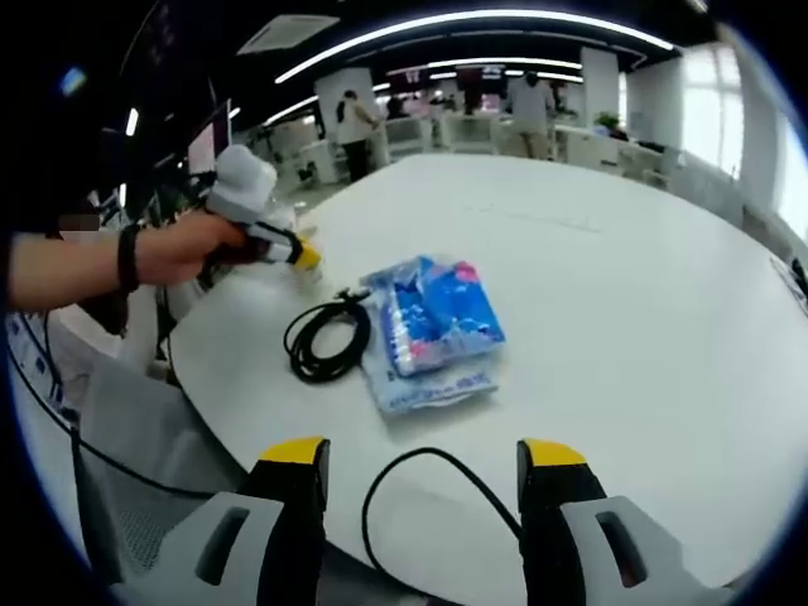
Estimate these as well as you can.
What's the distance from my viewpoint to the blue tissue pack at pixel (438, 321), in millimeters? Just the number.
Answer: 249
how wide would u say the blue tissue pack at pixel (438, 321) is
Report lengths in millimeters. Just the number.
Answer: 120
